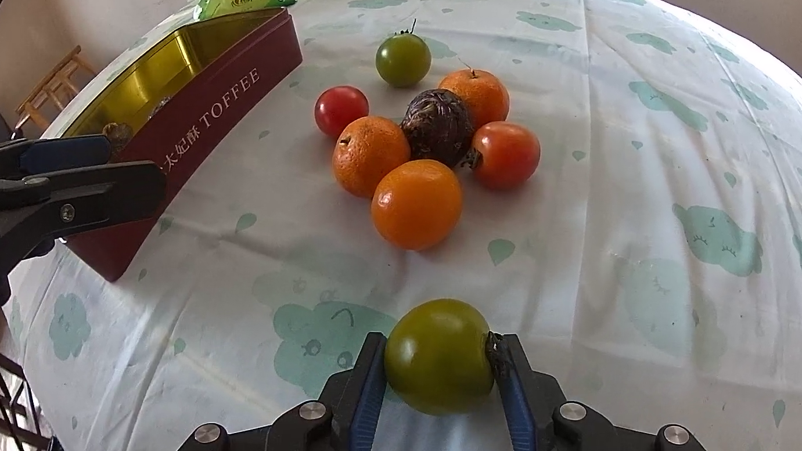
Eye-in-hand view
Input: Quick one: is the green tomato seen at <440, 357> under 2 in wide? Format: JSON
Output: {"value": true}
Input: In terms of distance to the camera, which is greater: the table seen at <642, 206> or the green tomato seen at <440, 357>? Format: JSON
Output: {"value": "table"}
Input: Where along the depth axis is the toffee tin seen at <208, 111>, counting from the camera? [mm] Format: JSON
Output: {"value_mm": 183}
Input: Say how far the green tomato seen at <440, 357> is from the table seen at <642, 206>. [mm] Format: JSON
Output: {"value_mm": 136}
